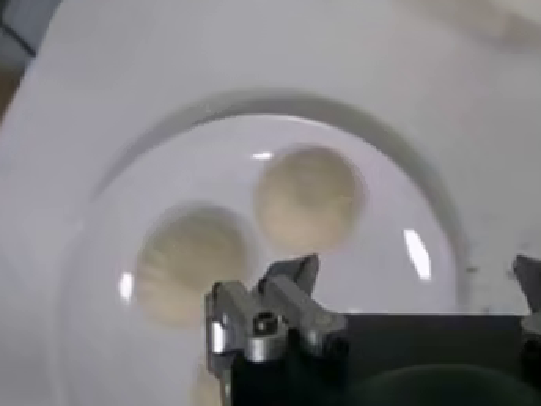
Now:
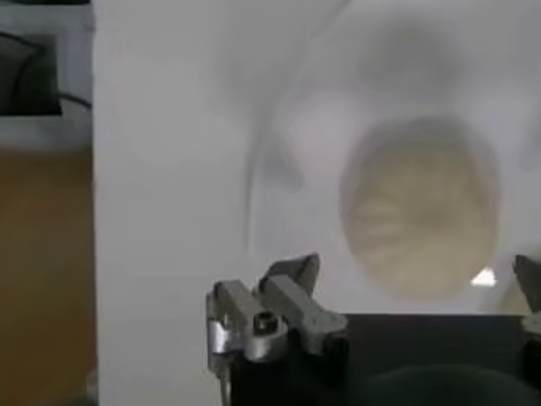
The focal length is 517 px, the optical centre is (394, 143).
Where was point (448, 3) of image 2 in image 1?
[290, 158]
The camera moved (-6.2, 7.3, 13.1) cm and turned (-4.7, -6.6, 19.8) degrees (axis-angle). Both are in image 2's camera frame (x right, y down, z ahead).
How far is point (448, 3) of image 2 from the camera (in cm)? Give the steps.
Match in image 1: (290, 158)
Lens distortion: small
Corrected for the turn = (290, 158) rotated by (4.7, 6.6, -19.8) degrees = (354, 140)
Shift in y = 140 − 3 = 137 px
Pixels from centre = 140 − 143 = -3 px
Depth = (focal length × move down − pixels from centre × move ahead) ÷ shift = (517 × 7.3 − (-3) × 13.1) ÷ 137 = (3774.1 − (-39.3)) ÷ 137 = 3813.4 ÷ 137 = 27.8 cm
